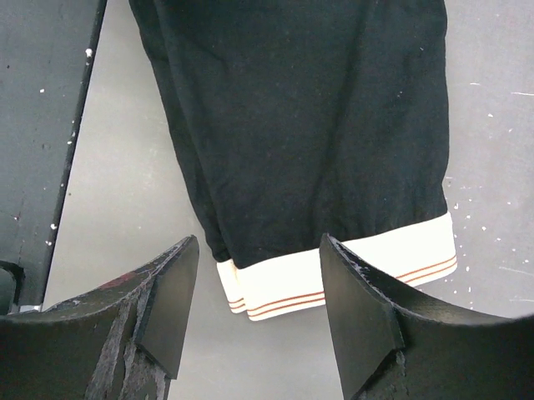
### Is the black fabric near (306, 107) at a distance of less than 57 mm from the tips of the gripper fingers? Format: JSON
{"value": false}

